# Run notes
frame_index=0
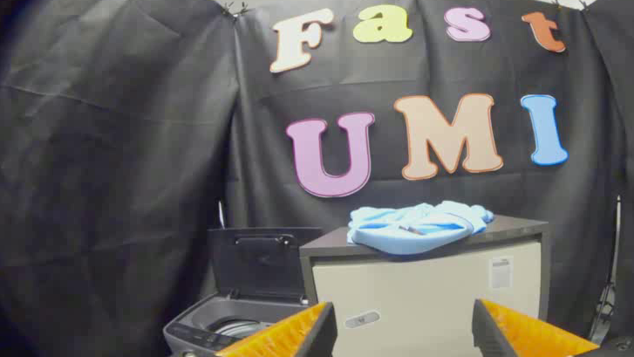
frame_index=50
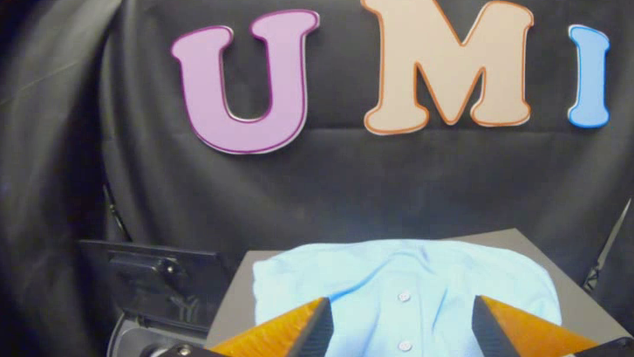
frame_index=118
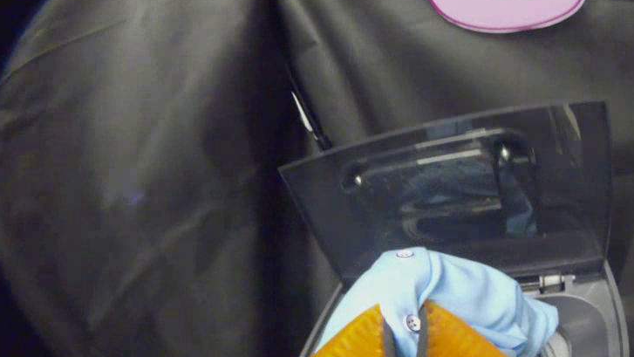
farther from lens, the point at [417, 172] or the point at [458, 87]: The point at [458, 87]
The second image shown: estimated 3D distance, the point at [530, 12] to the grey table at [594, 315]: 611 millimetres
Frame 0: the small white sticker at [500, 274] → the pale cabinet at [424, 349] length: 176 millimetres
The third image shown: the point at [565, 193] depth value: 172 millimetres
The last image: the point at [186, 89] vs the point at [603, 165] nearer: The point at [603, 165]
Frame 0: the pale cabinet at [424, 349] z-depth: 333 millimetres
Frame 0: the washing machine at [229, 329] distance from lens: 611 millimetres
